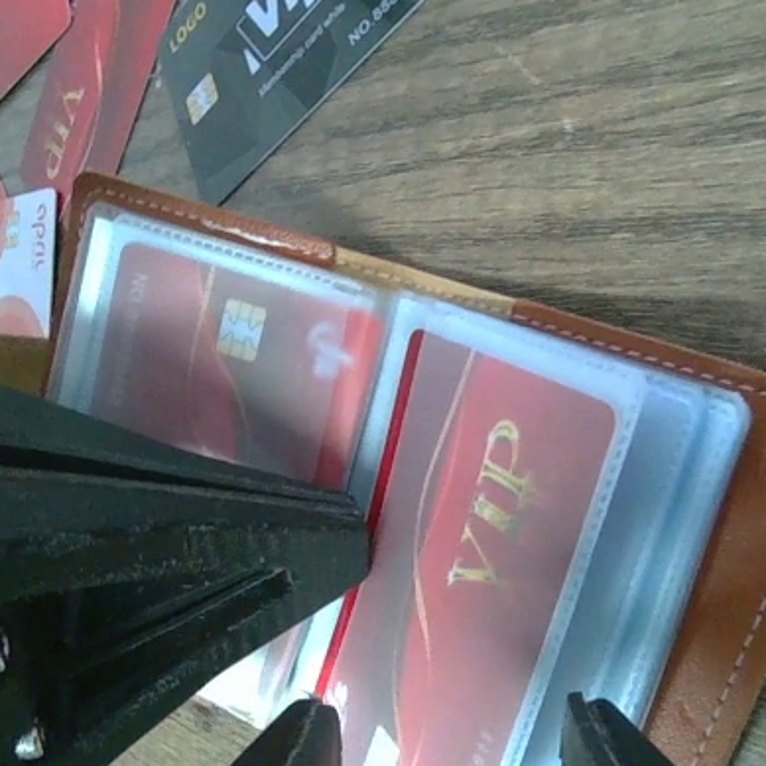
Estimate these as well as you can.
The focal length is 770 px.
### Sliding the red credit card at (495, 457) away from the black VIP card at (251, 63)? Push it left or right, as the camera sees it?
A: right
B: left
A: right

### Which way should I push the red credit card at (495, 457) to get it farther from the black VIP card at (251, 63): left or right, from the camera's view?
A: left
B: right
B: right

